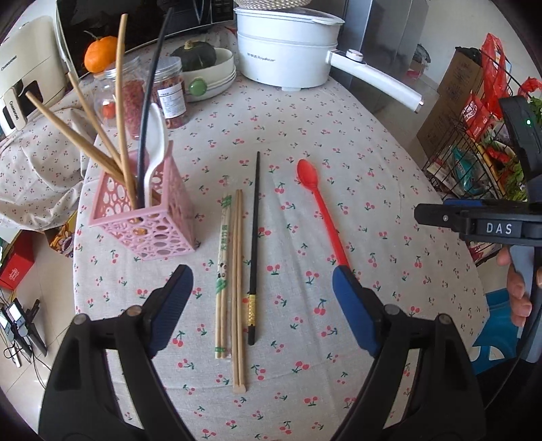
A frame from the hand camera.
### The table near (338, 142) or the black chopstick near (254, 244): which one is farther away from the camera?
the table

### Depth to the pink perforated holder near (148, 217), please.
about 5.7 inches

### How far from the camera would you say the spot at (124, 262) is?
about 8.3 inches

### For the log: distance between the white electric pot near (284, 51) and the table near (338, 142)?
about 8.1 inches

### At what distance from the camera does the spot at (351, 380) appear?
about 6.0 inches

